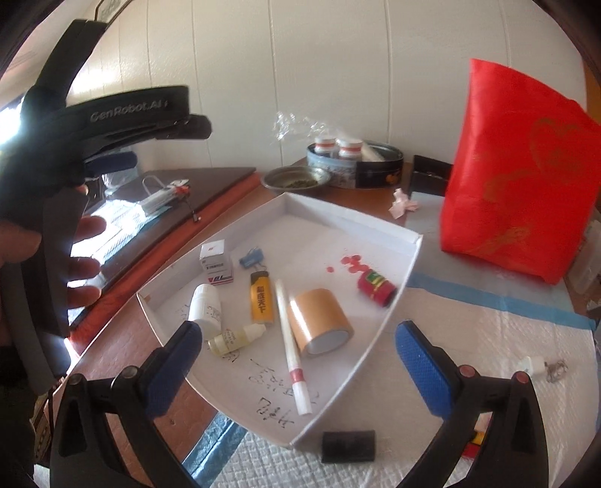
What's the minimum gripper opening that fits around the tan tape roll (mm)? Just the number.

50

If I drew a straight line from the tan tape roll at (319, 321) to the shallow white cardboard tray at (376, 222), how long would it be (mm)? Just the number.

197

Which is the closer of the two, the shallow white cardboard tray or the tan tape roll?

tan tape roll

